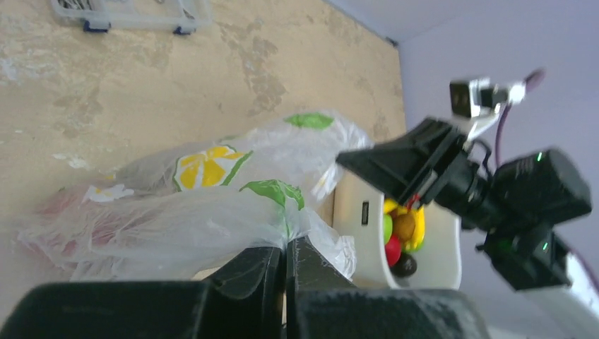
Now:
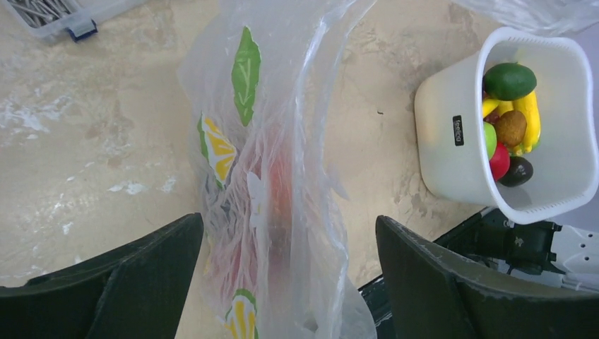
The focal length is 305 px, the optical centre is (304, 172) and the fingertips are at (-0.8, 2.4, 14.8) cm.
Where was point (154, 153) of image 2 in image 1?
[110, 140]
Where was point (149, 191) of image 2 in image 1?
[91, 170]
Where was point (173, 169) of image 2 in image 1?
[122, 159]
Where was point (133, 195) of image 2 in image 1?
[74, 168]
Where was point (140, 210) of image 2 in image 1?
[73, 185]
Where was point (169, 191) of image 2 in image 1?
[108, 177]
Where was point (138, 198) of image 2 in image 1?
[76, 173]
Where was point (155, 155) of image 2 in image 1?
[111, 142]
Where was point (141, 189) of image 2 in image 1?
[84, 166]
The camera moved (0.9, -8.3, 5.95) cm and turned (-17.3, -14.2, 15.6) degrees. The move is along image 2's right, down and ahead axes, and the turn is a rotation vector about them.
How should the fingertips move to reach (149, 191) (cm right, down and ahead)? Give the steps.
Same point in image 1: (91, 170)
Lens distortion: small
With the camera's turn undone = (91, 170) rotated by (17.3, 14.2, -15.6) degrees = (180, 125)
Parallax in y = 125 - 191 = -66 px
Pixels from centre = 125 - 172 = -47 px
Depth = (focal length · move down - pixels from centre · move ahead) / parallax = (305 · (-8.3) - (-47) · 5.95) / (-66) = (-2531.5 - (-279.65)) / (-66) = -2251.85 / (-66) = 34.1 cm
Right of the camera ≈ -17.5 cm
Down from the camera ≈ 2.1 cm
Offset = (right, down, depth) - fingertips = (-17.5, 2.1, 34.1) - (-0.8, 2.4, 14.8) = (-16.7, -0.3, 19.3) cm
If I closed now, would that point be between the fingertips? no
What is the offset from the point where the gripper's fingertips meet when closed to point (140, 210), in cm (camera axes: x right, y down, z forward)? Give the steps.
Same point in image 1: (73, 185)
Lens distortion: small
With the camera's turn undone = (73, 185) rotated by (17.3, 14.2, -15.6) degrees = (172, 142)
Parallax in y = 142 - 210 = -68 px
Pixels from centre = 142 - 172 = -30 px
Depth = (focal length · move down - pixels from centre · move ahead) / parallax = (305 · (-8.3) - (-30) · 5.95) / (-68) = (-2531.5 - (-178.5)) / (-68) = -2353 / (-68) = 34.6 cm
Right of the camera = (x - centre x) · depth / focal length = (140 - 304) · 34.6 / 305 = -18.6 cm
Down from the camera = (y - centre y) · depth / focal length = (210 - 172) · 34.6 / 305 = 4.3 cm
Offset = (right, down, depth) - fingertips = (-18.6, 4.3, 34.6) - (-0.8, 2.4, 14.8) = (-17.8, 1.9, 19.8) cm
If I closed now, would that point be between the fingertips? no
